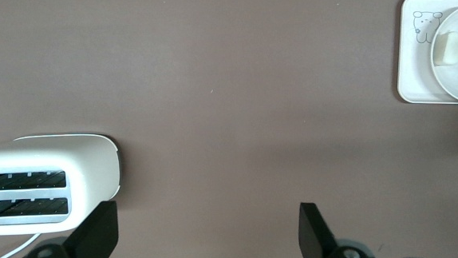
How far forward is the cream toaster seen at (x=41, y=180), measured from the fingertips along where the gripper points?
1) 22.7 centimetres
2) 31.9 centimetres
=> 2
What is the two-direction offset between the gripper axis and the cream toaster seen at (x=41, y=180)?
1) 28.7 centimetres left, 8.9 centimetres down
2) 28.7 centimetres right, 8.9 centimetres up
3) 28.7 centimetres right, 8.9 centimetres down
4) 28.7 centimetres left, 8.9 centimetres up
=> 1
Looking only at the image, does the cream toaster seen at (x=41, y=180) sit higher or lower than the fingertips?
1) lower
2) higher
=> 2
